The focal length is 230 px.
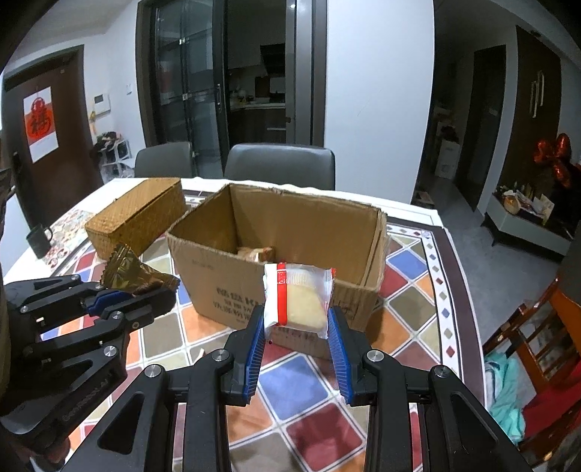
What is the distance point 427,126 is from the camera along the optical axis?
3.406ft

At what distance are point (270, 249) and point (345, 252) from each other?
118mm

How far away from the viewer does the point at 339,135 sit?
1250 millimetres

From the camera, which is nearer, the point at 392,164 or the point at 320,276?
the point at 320,276

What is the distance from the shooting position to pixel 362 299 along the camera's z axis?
0.175 m

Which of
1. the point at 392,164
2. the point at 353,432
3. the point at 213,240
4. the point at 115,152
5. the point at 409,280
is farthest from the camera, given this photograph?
the point at 115,152

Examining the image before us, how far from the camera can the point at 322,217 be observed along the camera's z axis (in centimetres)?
31.6

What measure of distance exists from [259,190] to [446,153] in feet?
11.310

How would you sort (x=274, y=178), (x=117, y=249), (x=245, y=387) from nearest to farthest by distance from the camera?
(x=245, y=387) < (x=117, y=249) < (x=274, y=178)

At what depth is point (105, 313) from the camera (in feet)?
0.303

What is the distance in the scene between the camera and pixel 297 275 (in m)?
0.119

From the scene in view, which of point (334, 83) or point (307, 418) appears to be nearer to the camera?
point (307, 418)

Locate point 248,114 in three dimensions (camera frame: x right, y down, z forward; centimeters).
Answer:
(-65.8, -191.6, 323.5)

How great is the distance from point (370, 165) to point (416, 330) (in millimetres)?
1192

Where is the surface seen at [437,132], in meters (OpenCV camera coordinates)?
(2.166, -1.591, 2.704)

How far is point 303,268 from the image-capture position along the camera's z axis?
0.123 metres

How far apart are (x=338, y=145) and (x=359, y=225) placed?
1135 mm

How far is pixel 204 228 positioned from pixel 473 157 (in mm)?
3298

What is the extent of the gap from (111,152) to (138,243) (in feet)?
6.413

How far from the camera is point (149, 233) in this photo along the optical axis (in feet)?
1.525

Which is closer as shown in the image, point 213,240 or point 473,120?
point 213,240

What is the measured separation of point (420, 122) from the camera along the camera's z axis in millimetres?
1042

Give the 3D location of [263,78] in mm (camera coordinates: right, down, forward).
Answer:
(-458, -2593, 3146)
